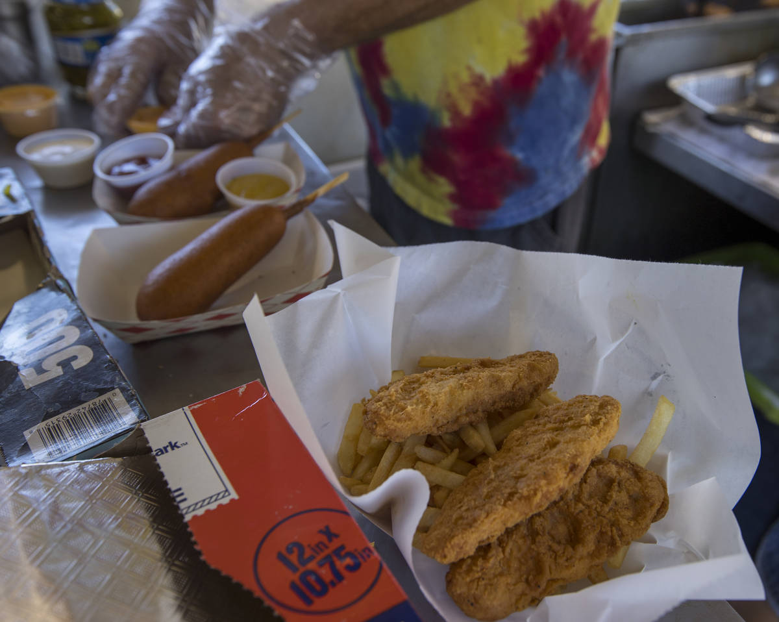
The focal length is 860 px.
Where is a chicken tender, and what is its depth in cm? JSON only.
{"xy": [522, 474], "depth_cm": 38.8}
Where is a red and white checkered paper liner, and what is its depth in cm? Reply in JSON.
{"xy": [158, 240], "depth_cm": 57.3}
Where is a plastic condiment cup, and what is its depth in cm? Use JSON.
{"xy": [61, 155], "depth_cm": 69.3}
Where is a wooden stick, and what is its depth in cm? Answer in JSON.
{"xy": [313, 197], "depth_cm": 56.5}
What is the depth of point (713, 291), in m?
0.427
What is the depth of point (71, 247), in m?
0.626
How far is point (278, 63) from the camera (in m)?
0.651
